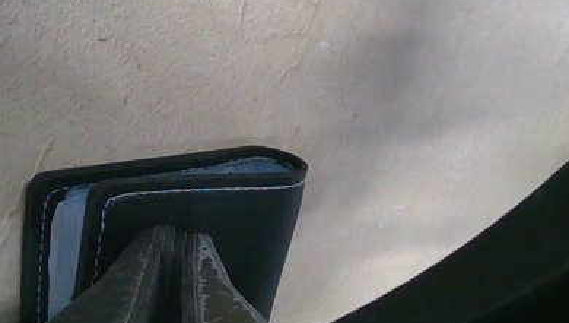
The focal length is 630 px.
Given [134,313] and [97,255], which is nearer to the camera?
[134,313]

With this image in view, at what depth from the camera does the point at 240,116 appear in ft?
0.595

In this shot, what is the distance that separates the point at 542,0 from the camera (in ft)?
0.891

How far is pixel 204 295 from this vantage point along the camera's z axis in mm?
98

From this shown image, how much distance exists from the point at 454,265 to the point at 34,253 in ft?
0.321

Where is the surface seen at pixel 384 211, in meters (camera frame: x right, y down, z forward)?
(0.038, 0.019, 0.257)

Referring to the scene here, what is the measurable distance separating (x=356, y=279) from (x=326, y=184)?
0.059 metres

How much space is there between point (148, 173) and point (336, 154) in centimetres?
7.8

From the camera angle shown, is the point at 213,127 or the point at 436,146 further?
the point at 436,146

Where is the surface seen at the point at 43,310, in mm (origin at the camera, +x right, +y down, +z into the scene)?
(-62, 38, 157)

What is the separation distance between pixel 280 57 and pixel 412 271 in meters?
0.149

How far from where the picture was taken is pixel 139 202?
0.487ft

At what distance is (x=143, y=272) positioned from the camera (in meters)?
0.109

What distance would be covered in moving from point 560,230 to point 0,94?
0.117 meters

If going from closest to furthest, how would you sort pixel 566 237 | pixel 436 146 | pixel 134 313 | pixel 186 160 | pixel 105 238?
pixel 134 313
pixel 566 237
pixel 105 238
pixel 186 160
pixel 436 146

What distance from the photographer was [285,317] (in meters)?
0.242

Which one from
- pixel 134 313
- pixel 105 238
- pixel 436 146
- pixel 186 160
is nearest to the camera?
pixel 134 313

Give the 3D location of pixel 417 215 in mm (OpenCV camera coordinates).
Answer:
(55, 23, 276)

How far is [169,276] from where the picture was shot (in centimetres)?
13.4

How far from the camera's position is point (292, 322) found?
24.7cm

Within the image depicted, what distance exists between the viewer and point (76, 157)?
0.149 metres

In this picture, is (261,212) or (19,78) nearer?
(19,78)

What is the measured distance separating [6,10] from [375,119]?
5.44 inches
